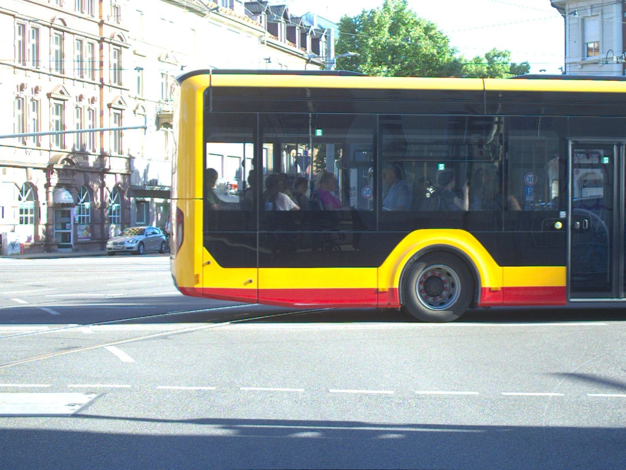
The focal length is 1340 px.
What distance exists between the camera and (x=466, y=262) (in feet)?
56.6

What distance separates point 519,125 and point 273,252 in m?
3.57

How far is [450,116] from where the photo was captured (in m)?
17.0

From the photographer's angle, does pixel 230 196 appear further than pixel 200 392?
Yes

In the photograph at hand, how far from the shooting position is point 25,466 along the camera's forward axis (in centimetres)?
766

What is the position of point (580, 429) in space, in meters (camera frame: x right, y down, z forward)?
(1.85, 1.33, 9.25)

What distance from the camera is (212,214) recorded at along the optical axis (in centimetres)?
1677

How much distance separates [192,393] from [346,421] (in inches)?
65.4

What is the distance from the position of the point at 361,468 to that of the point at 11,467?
6.63ft

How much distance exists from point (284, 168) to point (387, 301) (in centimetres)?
219

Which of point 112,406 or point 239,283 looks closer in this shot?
point 112,406

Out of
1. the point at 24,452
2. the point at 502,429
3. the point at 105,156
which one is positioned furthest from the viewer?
the point at 105,156

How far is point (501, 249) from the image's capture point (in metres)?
17.3

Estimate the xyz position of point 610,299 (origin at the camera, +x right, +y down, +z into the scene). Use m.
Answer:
(3.87, 0.83, 17.43)

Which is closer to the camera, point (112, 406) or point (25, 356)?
point (112, 406)

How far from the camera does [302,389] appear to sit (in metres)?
11.0

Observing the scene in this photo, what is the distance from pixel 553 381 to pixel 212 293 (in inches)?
239

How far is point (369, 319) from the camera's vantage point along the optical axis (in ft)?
58.2

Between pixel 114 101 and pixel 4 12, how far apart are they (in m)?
12.2

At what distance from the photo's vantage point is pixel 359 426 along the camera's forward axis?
9219mm

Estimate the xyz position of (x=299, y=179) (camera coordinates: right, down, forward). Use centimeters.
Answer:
(-18, -73, 1760)

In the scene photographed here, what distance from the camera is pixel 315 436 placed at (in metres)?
8.80

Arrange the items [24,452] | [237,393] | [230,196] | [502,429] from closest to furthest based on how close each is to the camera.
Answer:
1. [24,452]
2. [502,429]
3. [237,393]
4. [230,196]
